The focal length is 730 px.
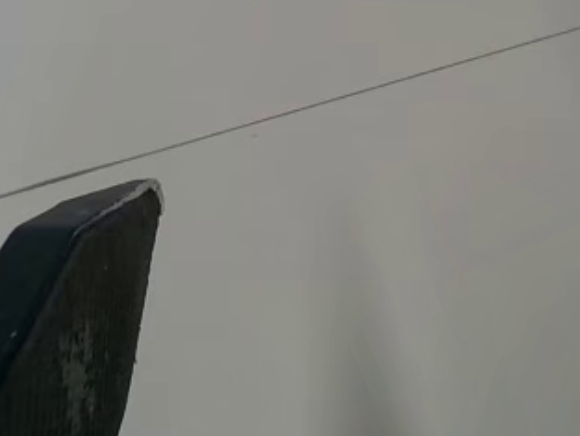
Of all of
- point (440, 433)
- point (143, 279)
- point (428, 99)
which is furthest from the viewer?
point (428, 99)

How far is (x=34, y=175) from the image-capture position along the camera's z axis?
0.916 feet

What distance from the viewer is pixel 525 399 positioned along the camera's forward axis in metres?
0.179

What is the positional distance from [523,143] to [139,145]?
13.7 cm

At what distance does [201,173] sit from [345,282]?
2.78 inches

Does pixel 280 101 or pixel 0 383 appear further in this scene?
pixel 280 101

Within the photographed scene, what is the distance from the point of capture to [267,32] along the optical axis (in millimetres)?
282

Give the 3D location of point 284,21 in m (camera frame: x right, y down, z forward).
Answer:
(-0.002, -0.077, 0.282)

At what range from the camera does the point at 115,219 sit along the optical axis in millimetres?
86

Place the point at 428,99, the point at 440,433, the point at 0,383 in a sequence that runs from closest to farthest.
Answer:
1. the point at 0,383
2. the point at 440,433
3. the point at 428,99

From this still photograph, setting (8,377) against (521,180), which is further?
(521,180)

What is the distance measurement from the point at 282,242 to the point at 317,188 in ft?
0.070

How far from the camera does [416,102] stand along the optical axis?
241mm

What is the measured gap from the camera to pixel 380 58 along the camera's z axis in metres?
0.256

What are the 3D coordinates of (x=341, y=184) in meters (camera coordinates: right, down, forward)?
(0.017, -0.011, 0.232)

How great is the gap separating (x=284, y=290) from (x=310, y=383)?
30 mm

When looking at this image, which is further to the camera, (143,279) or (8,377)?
(143,279)

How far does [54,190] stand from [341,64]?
0.374ft

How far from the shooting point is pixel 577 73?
0.227 metres

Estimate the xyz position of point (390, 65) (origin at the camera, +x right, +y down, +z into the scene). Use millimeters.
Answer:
(36, -54, 253)

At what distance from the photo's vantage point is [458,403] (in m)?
0.185

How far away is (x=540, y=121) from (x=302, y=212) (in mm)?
80

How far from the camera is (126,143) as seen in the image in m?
0.273
